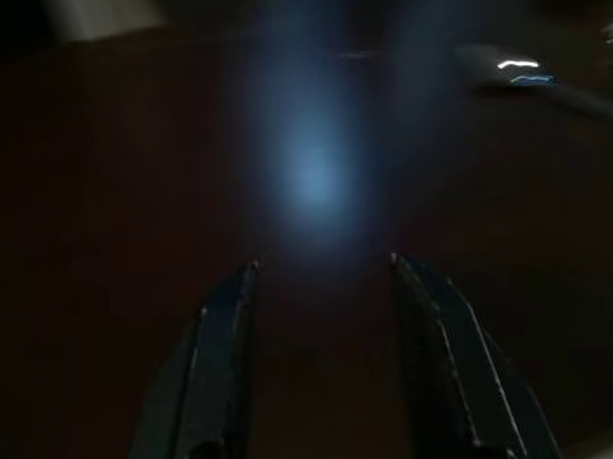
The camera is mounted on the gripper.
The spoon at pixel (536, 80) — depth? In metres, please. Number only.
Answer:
0.456
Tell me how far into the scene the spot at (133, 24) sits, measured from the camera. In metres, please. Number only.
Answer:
0.837
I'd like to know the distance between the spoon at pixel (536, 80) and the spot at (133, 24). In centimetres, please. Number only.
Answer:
63.0
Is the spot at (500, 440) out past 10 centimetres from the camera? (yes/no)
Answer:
No.
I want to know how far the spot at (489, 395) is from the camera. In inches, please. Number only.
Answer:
2.9
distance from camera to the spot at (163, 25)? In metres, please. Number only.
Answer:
0.837
